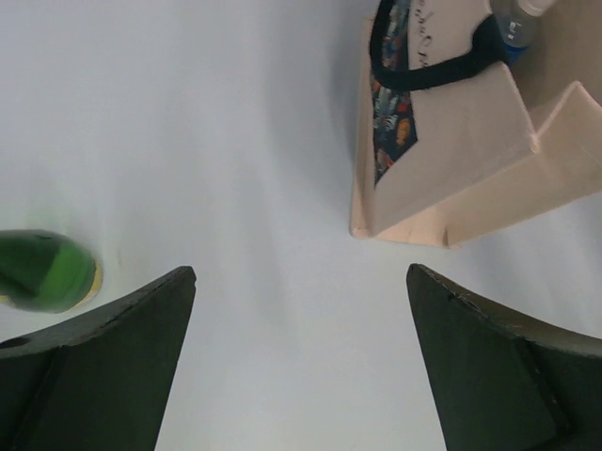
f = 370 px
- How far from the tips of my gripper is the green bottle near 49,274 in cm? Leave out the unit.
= 23.3
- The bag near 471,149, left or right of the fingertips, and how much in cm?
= right: 12.3
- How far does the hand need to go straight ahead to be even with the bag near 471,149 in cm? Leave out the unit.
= 12.9
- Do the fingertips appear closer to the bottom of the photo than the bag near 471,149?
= yes
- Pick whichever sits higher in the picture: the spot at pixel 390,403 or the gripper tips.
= the gripper tips
